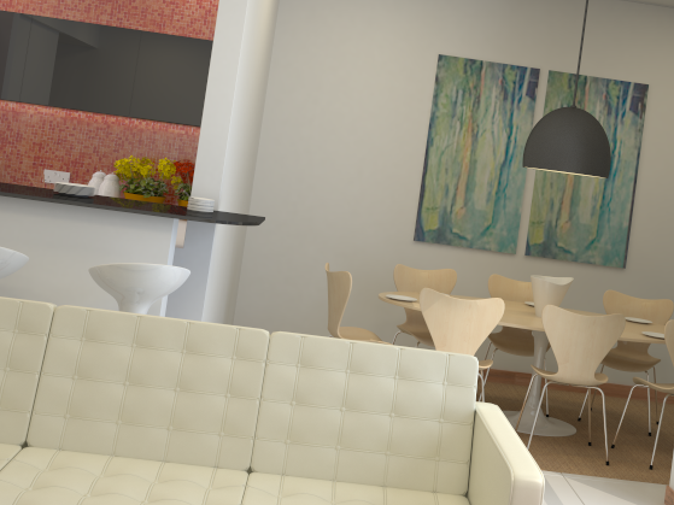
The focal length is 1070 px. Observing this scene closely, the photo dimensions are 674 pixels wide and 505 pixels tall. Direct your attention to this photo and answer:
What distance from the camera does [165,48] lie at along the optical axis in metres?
8.05

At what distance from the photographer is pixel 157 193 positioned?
8.07 meters

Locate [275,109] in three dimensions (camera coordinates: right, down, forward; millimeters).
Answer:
(-487, -1135, 8441)

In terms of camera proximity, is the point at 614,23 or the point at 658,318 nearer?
the point at 658,318

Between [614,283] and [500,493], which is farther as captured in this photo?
[614,283]

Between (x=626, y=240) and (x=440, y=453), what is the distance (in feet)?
16.5

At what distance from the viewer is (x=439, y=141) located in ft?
27.7

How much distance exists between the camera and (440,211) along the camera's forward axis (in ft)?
27.9

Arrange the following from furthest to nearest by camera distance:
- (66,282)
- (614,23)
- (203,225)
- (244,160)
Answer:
(614,23), (244,160), (203,225), (66,282)

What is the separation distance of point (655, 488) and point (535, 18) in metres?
3.95

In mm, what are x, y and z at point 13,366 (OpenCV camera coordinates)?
(-1142, 397, 3972)

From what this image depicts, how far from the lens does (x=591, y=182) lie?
8.48 meters

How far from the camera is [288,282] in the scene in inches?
337

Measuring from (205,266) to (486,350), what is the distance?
3276 millimetres

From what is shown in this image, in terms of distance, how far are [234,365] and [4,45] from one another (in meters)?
4.96

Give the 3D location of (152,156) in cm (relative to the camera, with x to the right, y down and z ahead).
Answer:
(-144, -76, 847)

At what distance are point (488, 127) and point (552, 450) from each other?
9.27 feet

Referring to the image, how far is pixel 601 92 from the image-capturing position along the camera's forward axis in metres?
8.41

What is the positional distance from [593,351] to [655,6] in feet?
11.2

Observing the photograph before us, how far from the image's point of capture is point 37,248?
5.41 metres

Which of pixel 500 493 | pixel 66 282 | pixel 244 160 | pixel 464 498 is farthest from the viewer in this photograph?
pixel 244 160

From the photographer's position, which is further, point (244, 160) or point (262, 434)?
point (244, 160)

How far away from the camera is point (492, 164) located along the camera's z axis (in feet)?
27.8
